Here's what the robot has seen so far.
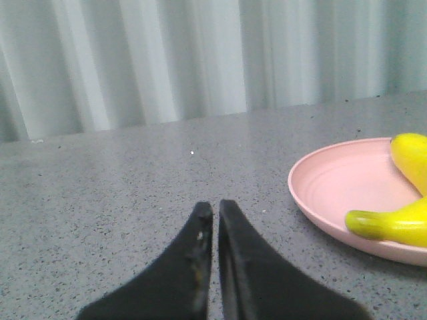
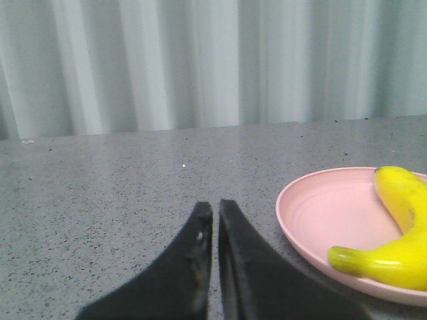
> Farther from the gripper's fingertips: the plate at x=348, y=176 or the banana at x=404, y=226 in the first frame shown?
The plate.
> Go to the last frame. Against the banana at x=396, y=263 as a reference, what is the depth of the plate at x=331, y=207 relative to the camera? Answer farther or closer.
Farther.
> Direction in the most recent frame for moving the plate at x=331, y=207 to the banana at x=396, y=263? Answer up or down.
Down.
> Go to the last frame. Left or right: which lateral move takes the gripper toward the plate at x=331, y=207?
Right.
